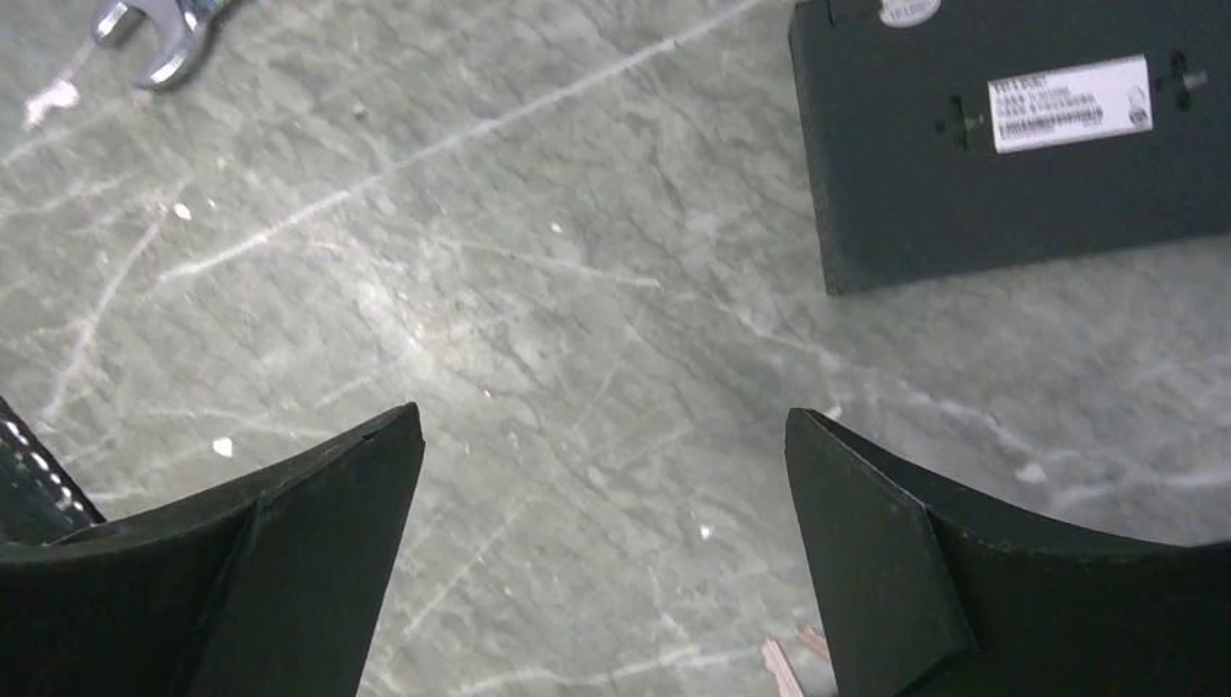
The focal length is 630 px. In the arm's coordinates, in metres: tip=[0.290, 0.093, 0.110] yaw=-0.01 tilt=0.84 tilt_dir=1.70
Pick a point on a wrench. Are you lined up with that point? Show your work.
Wrench: at (182, 50)
Spot straight below the gripper: (653, 382)
Error right in the image ≈ -0.202 m
Error up in the image ≈ 0.141 m
Image right, in the arm's axes = (cos(yaw), sin(yaw)) = (cos(-0.01), sin(-0.01)) = (1.000, -0.010)
Image up, in the arm's axes = (-sin(yaw), cos(yaw)) = (0.010, 1.000)
Move = error right · image right + error up · image up = -0.202 · (1.000, -0.010) + 0.141 · (0.010, 1.000) = (-0.201, 0.143) m
Goal = tip + move = (0.290, 0.093) + (-0.201, 0.143) = (0.089, 0.236) m
Distance to move = √((-0.201)² + 0.143²) = 0.247 m
Lined up (within 0.02 m)? 0.247 ≥ 0.02, so no
